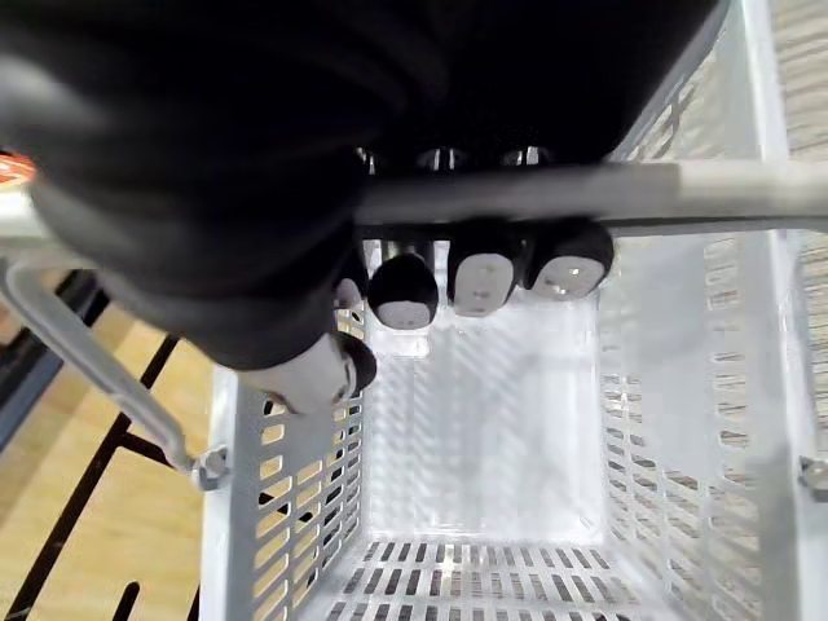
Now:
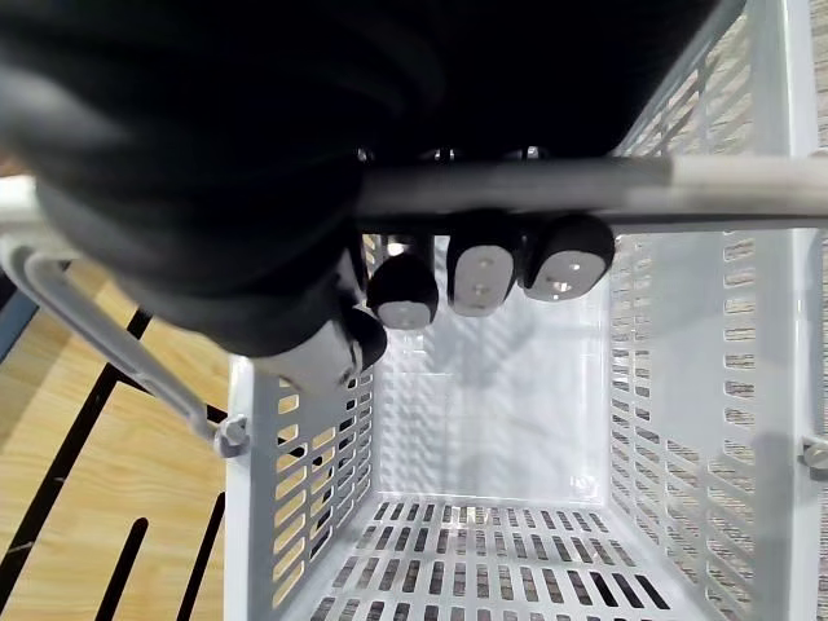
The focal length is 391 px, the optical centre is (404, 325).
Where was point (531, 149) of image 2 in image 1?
on the gripper
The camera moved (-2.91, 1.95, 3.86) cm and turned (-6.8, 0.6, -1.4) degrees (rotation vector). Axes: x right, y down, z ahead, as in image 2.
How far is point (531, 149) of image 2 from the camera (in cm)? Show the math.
In image 1: it moves with the camera, so can't triangulate
Depth ≈ 7.5 cm
